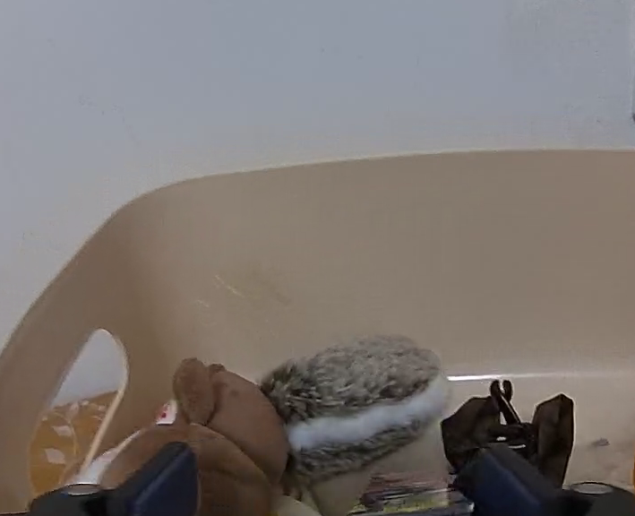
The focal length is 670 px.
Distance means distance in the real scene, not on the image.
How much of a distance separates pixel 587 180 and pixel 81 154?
8.82 inches

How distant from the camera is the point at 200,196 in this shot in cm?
27.8

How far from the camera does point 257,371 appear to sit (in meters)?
0.32

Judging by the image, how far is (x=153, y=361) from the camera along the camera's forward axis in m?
0.28

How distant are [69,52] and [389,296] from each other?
0.18 meters

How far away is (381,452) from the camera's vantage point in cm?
25.5

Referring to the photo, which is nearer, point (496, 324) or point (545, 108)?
point (496, 324)

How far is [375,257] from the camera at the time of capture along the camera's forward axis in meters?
0.29

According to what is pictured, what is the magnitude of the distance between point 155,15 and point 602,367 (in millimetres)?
264

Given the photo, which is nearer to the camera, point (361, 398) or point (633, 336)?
point (361, 398)

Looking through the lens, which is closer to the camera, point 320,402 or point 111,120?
point 320,402

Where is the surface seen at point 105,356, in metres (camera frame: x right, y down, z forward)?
(-0.114, 0.052, 0.345)

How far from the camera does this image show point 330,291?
299mm

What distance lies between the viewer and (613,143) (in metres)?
0.37

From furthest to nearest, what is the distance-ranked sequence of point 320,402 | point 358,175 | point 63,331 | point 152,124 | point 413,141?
point 413,141, point 152,124, point 358,175, point 320,402, point 63,331

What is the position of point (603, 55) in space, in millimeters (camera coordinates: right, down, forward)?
(159, -116, 341)

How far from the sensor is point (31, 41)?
10.39 inches

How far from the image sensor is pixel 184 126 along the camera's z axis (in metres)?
0.30

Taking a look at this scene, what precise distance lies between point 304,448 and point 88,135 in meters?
0.17

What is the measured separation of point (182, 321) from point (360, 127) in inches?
5.00

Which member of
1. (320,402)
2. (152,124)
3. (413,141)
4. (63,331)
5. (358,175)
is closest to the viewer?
(63,331)

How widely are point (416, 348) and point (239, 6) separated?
17.1cm

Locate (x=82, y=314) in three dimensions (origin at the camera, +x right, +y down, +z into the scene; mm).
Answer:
(-87, 20, 237)
